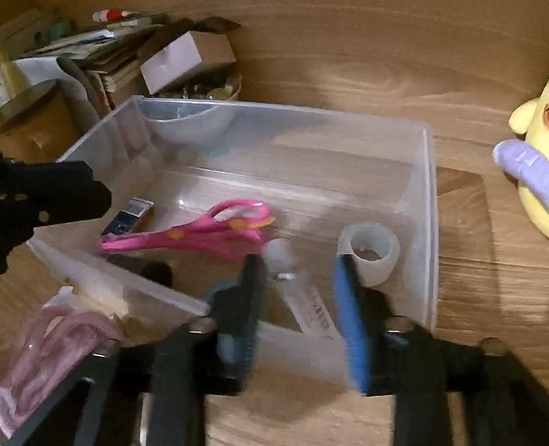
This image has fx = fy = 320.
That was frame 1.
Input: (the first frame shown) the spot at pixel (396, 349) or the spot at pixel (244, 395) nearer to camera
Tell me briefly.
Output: the spot at pixel (396, 349)
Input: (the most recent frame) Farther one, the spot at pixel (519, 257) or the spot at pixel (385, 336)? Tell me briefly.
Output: The spot at pixel (519, 257), I'd say.
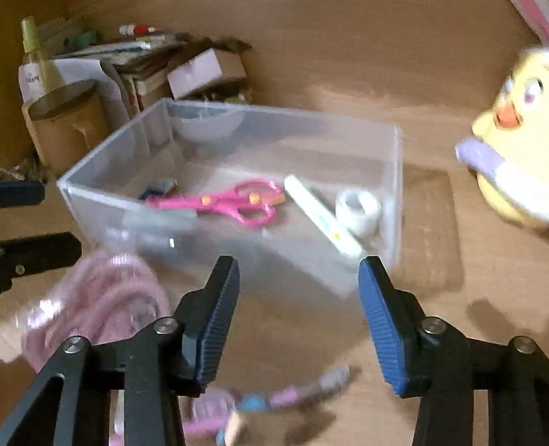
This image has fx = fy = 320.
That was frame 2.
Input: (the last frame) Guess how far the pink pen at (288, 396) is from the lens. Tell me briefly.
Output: It's 16.1 cm away.
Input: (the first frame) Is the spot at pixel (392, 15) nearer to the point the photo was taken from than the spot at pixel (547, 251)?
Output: No.
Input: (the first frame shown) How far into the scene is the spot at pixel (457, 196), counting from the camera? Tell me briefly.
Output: Maybe 24.1 cm.
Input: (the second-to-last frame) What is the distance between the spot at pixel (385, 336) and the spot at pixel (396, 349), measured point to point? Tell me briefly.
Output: They're about 0.5 cm apart.
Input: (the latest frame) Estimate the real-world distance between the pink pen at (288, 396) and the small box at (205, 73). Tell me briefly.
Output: The distance is about 32.2 cm.
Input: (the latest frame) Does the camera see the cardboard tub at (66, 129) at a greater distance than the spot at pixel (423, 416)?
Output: Yes.
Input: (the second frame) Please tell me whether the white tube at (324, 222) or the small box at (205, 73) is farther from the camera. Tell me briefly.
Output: The small box is further away.
